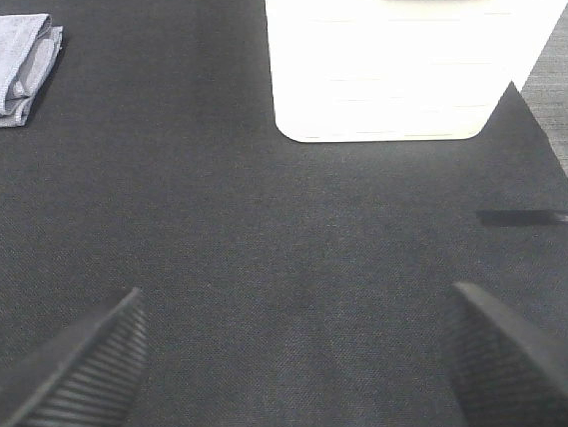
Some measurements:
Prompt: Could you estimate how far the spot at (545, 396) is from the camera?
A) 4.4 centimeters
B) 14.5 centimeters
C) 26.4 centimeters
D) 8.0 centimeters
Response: D

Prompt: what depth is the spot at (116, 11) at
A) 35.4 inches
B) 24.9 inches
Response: B

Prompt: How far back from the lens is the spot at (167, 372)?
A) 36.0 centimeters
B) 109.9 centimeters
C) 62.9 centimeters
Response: A

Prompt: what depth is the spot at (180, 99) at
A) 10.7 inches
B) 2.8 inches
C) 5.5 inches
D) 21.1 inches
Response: D

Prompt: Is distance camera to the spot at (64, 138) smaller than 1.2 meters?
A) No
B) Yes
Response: B

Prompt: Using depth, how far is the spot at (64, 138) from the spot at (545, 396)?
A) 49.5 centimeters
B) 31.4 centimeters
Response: A

